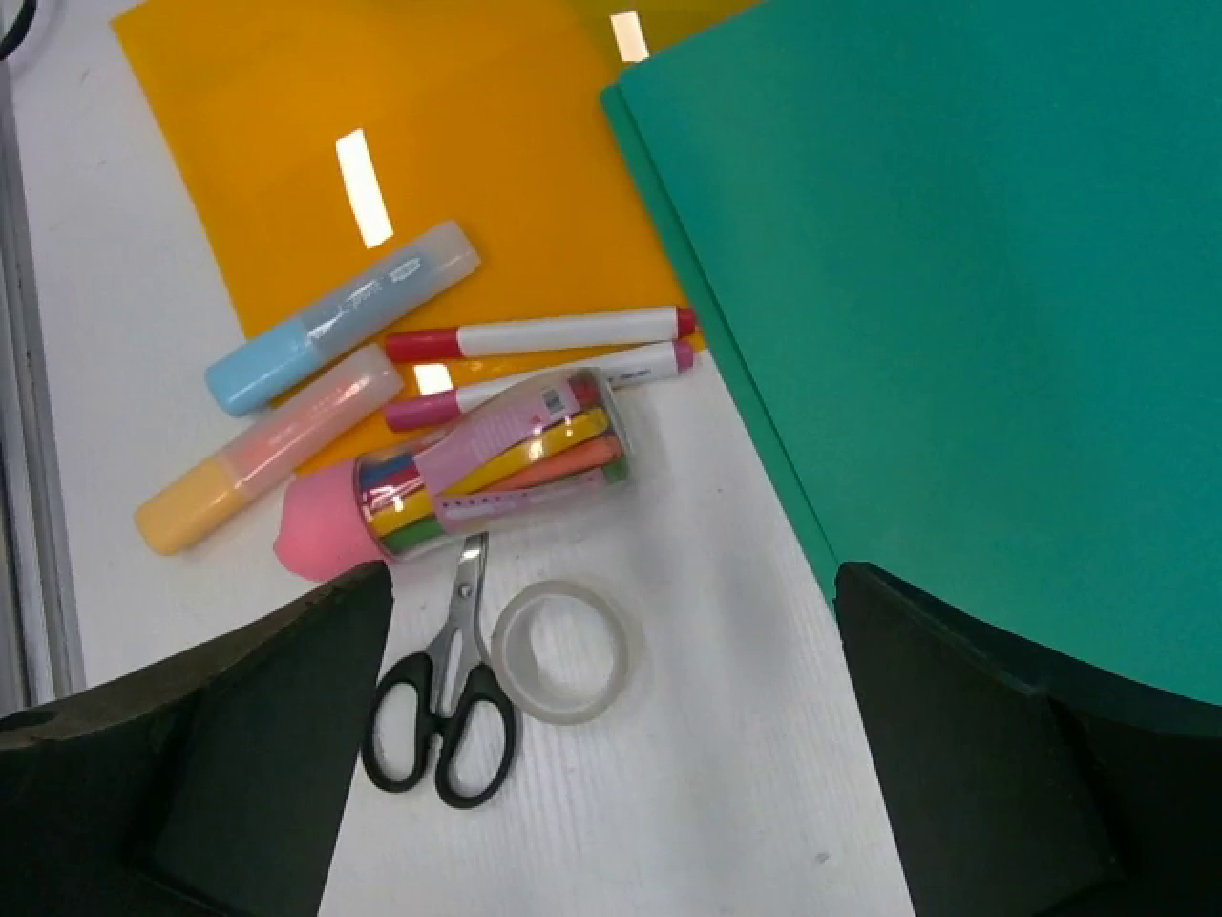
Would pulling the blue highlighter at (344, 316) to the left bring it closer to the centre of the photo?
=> No
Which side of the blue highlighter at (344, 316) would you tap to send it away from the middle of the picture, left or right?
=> Right
